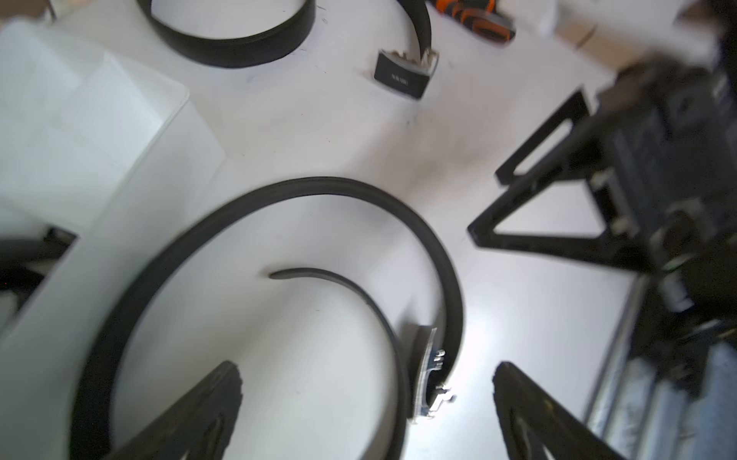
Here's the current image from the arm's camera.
Say which is more distant from the camera: the surface at <651, 90> or the surface at <373, 37>. Answer in a sentence.
Between the surface at <651, 90> and the surface at <373, 37>, the object deeper in the scene is the surface at <373, 37>.
Say which is more distant from the camera: the surface at <255, 182> or the surface at <329, 357>. Answer in a sentence.
Between the surface at <255, 182> and the surface at <329, 357>, the object deeper in the scene is the surface at <255, 182>.
Say which is more distant from the camera: the surface at <633, 301> or the surface at <610, 132>. Answer in a sentence.
Between the surface at <633, 301> and the surface at <610, 132>, the object deeper in the scene is the surface at <633, 301>.
